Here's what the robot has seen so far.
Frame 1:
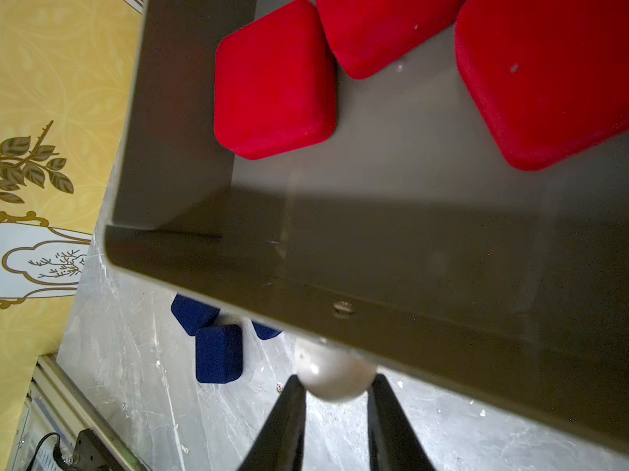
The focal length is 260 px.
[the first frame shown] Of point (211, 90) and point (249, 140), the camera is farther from point (211, 90).
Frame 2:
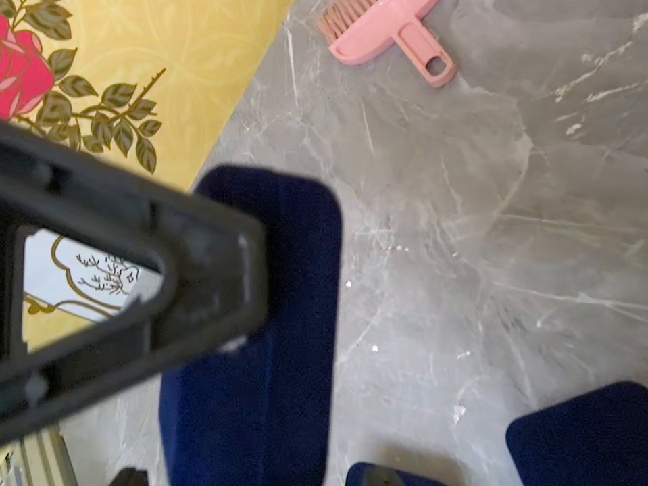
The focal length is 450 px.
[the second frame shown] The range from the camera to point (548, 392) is 24 cm.
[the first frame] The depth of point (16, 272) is 50 cm.
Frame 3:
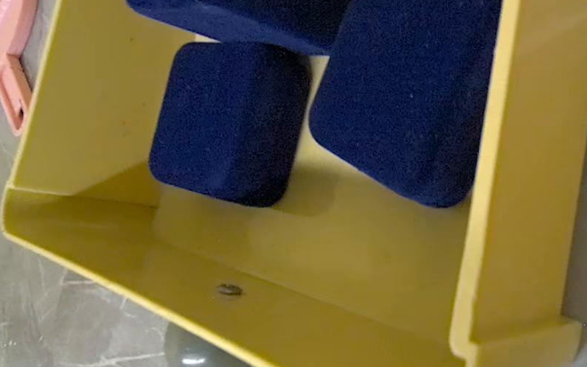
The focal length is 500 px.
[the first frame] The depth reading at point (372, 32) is 10 cm.
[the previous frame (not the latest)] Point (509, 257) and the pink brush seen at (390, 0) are 27 cm apart.
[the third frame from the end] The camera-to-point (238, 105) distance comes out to 12 cm.
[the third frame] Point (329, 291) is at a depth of 17 cm.
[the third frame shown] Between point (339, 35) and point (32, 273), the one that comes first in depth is point (339, 35).
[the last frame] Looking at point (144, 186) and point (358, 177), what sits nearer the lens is point (358, 177).
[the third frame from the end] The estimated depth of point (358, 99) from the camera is 12 cm.
